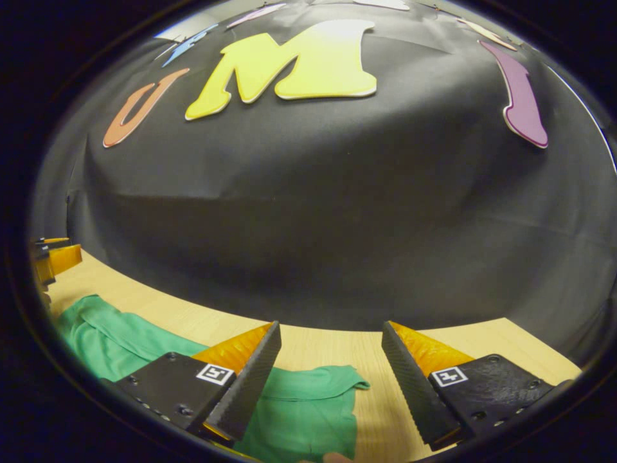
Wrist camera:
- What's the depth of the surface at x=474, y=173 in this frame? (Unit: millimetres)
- The surface at x=474, y=173 sits about 194 millimetres away.
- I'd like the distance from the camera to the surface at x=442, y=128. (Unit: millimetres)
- The surface at x=442, y=128 sits about 191 millimetres away.
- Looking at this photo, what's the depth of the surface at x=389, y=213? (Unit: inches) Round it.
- I'd estimate 9 inches.
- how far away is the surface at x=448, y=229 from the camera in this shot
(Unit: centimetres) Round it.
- It's about 22 centimetres away.
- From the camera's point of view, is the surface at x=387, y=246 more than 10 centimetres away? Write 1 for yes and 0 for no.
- 1
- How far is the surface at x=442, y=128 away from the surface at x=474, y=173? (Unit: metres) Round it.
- About 0.08 metres, straight-line.
